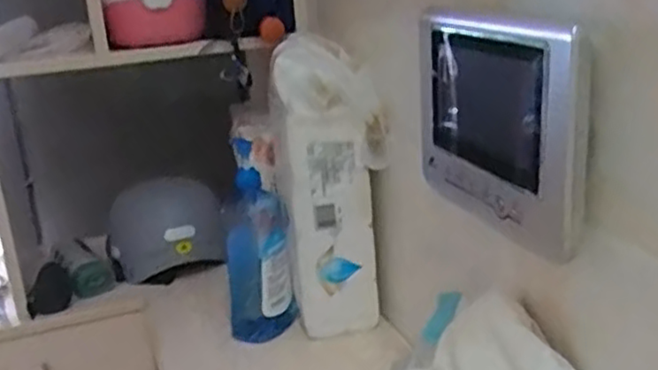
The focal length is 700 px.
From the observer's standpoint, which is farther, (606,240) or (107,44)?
(107,44)

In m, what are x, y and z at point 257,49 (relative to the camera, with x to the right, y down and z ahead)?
(-0.113, -0.215, 1.106)

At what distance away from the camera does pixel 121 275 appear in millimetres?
1257

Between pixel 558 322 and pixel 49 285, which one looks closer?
pixel 558 322

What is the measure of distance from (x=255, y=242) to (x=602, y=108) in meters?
0.590

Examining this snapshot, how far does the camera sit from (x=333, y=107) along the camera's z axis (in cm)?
89.0

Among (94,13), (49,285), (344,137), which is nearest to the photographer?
(344,137)

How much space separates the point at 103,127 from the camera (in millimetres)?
1448

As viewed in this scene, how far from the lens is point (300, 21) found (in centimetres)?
113.8

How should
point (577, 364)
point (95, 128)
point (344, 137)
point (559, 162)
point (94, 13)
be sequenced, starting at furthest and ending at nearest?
point (95, 128) → point (94, 13) → point (344, 137) → point (577, 364) → point (559, 162)

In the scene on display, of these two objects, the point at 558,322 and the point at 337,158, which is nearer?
the point at 558,322

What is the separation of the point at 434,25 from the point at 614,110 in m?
0.199

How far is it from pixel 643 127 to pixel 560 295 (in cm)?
16.2

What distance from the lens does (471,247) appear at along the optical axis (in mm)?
973

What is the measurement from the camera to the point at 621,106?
50.8cm

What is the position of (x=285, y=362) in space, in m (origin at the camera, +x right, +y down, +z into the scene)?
(-0.061, 0.245, 0.966)

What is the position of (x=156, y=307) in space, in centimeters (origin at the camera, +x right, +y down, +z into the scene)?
(-28.8, 20.5, 116.9)

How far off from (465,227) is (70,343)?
671 millimetres

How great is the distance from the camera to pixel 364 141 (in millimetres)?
909

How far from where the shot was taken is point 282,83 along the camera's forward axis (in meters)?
0.869

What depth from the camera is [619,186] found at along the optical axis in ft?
1.716

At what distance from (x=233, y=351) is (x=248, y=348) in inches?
0.81

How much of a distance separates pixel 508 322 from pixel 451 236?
0.336 m
